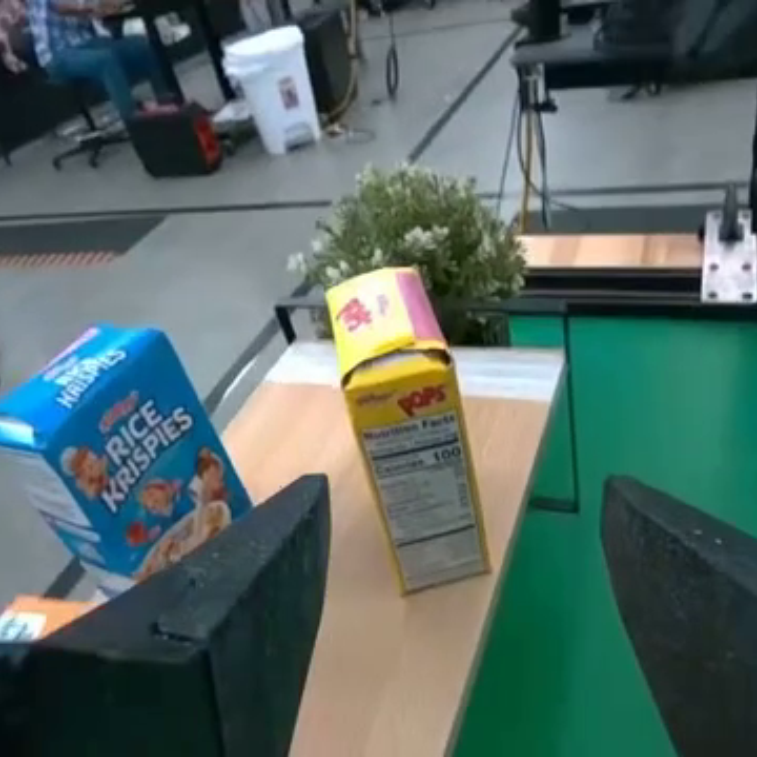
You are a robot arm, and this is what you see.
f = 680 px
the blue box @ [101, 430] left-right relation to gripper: left
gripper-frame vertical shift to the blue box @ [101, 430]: down: 53 millimetres
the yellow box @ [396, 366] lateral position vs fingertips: left: 14 millimetres
